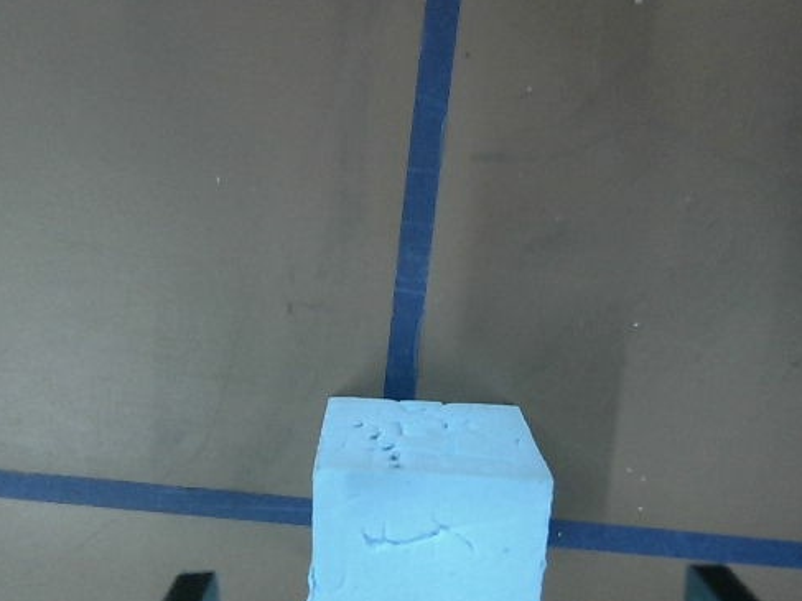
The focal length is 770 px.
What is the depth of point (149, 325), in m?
0.236
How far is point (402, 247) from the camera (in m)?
0.231
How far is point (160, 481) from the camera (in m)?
0.247
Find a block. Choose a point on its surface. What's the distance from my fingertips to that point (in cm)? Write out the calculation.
Where the fingertips would meet: pixel (446, 585), depth ≈ 16.0 cm
Block: pixel (432, 491), depth ≈ 18.8 cm
Forward = object depth − fingertip depth = 18.8 − 16.0 = 2.8 cm
Right of the fingertips ≈ -0.2 cm
Down from the fingertips ≈ -1.3 cm
Straight-line distance = √(forward² + right² + down²) = √(2.8² + (-0.2)² + (-1.3)²) = 3.1 cm
